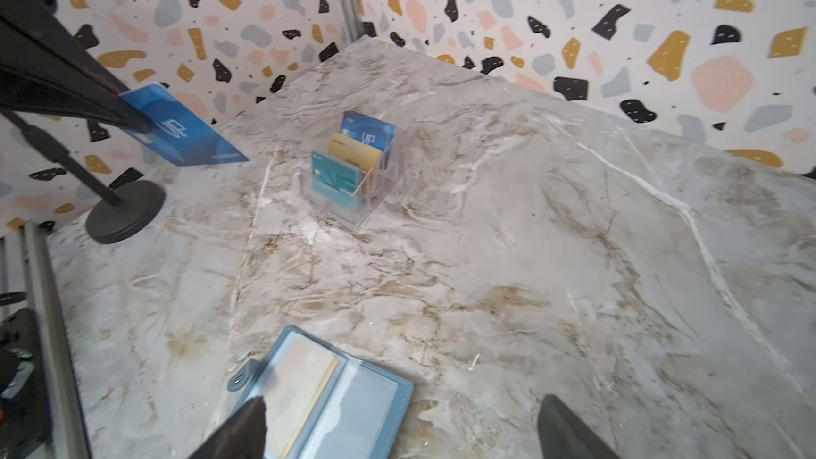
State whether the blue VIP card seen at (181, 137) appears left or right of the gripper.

Left.

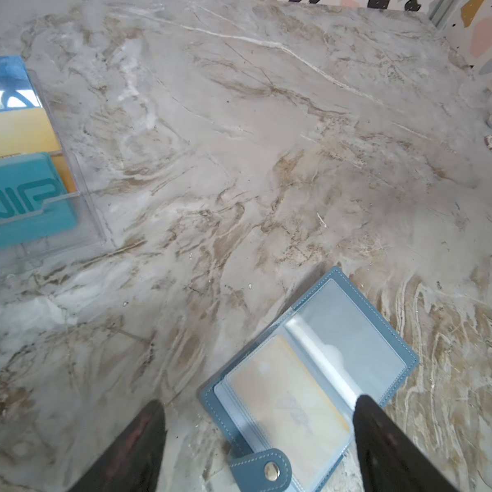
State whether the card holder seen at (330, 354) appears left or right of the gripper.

Right.

